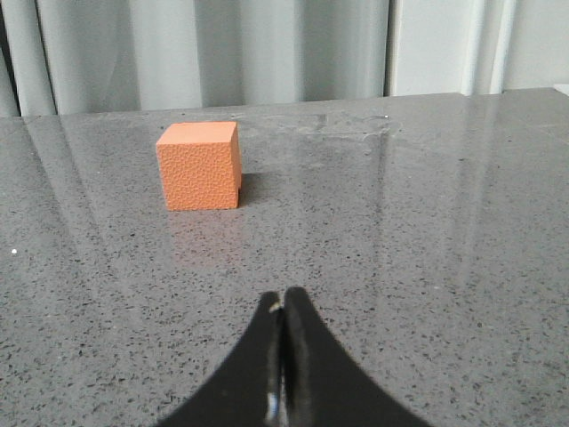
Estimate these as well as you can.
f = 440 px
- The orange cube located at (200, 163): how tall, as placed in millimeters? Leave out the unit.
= 59
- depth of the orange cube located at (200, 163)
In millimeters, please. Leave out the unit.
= 354
